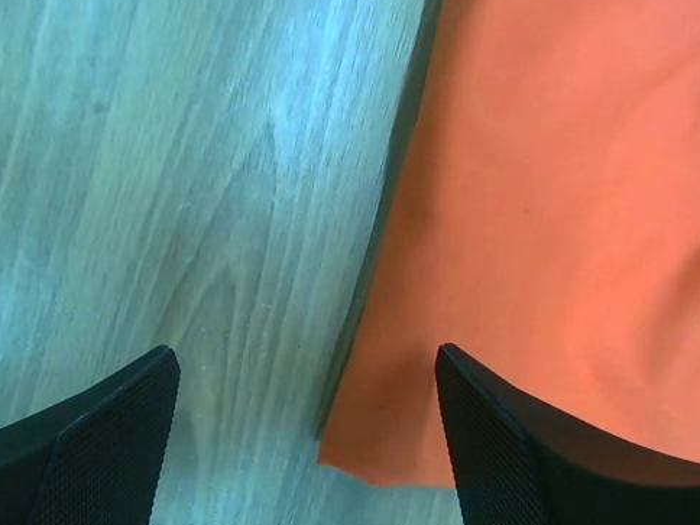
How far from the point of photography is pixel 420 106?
0.554 feet

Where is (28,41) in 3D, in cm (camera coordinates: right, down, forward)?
(-8.6, -5.9, 15.0)

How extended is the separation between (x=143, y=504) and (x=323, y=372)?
0.072 m

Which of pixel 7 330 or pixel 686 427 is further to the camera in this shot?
pixel 686 427

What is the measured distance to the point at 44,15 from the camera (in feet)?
0.494

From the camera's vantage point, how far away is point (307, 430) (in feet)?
0.587

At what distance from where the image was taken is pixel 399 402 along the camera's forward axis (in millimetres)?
171

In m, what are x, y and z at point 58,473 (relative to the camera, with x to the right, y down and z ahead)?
(-0.044, 0.032, 0.082)

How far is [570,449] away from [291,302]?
0.351 feet

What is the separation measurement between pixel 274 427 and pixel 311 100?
10.0 cm

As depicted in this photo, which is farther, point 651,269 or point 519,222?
point 651,269

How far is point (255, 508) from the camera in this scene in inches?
6.93

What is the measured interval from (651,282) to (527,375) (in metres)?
0.053

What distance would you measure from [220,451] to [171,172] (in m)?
0.085

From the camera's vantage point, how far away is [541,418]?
0.095 metres

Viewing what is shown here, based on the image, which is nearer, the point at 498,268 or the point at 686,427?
the point at 498,268

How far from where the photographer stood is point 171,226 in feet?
0.535

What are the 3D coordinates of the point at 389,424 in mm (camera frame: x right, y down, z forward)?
(12, 49, 173)

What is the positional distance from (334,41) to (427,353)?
96 millimetres

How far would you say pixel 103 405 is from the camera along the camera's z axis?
10.0cm

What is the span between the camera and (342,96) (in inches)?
6.84
